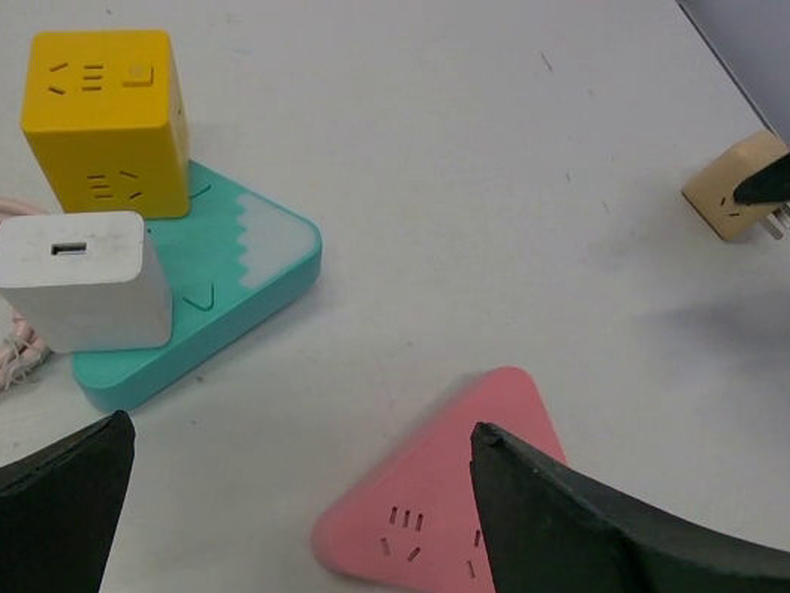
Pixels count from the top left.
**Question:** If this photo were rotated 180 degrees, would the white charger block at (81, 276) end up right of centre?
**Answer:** Yes.

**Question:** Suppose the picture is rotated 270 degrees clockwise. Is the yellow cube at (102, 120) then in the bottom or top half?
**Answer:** Bottom.

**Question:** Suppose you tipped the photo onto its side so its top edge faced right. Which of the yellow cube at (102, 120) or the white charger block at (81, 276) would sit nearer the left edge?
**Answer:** The white charger block.

